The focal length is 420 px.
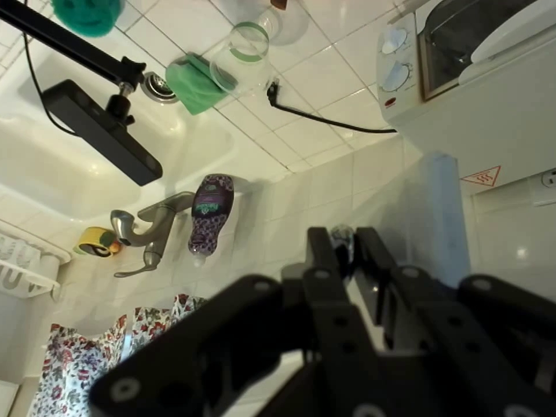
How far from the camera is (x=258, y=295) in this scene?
115 millimetres

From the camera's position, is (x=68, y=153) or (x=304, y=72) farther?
(x=68, y=153)

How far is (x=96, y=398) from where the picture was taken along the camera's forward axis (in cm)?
7.9

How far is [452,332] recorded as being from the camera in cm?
9.4

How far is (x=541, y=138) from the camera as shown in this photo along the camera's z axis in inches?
21.95

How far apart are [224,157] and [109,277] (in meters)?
0.70

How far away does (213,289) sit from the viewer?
3.390 feet

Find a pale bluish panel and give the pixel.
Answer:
[449,220]

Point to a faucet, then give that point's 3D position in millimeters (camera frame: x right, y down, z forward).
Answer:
(158,225), at (-339, 49, 1201)

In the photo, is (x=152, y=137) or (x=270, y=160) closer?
(x=270, y=160)

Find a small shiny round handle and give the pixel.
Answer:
(341,237)

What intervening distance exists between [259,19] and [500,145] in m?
0.40

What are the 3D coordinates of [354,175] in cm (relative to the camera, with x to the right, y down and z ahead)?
(16.1, -7.1, 90.6)

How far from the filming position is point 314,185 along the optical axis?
0.97 metres

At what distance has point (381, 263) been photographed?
13.8 cm

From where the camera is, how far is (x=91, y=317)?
1377 millimetres

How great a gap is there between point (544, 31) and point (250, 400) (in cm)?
73.0

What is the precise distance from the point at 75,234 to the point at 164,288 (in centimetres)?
56.3

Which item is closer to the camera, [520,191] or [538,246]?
[538,246]

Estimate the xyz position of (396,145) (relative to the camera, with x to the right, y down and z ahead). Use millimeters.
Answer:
(240, -129, 868)
